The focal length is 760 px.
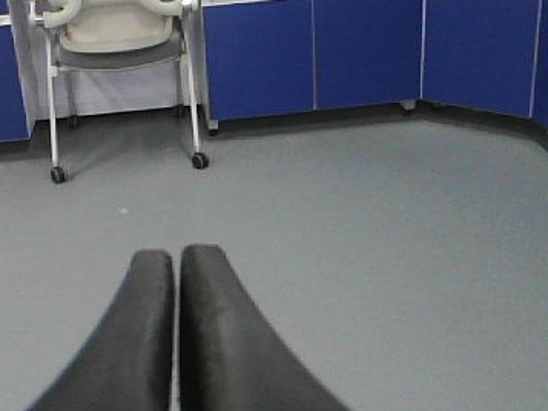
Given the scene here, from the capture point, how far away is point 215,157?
8.483ft

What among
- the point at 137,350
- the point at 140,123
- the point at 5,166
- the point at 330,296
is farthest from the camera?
the point at 140,123

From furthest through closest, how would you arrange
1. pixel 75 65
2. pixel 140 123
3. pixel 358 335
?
pixel 140 123, pixel 75 65, pixel 358 335

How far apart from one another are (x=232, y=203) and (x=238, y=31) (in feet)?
2.172

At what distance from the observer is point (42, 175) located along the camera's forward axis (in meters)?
2.492

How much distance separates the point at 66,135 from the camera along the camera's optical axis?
281.6cm

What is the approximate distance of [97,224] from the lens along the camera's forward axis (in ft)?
7.097

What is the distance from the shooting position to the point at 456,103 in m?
2.753

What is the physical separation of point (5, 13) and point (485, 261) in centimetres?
163.7

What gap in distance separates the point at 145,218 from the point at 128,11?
65.8 cm

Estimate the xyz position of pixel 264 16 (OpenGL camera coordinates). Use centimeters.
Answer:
(-2.7, 64.8, -255.4)

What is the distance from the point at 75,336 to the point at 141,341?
169.1 centimetres

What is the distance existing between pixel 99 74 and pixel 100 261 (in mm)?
1133

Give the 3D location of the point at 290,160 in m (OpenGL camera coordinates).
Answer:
(0.056, 0.150, -2.539)

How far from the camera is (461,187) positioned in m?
2.328

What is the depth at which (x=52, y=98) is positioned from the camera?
2.471 m

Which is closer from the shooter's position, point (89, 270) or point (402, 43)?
point (89, 270)

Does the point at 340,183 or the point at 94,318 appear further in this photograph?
the point at 340,183

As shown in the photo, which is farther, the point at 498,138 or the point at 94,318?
the point at 498,138

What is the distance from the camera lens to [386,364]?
5.333ft

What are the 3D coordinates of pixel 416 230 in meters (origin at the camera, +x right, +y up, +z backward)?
(0.374, -0.063, -2.103)

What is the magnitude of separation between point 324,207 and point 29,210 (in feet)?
2.906

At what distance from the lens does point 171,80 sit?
9.666 feet
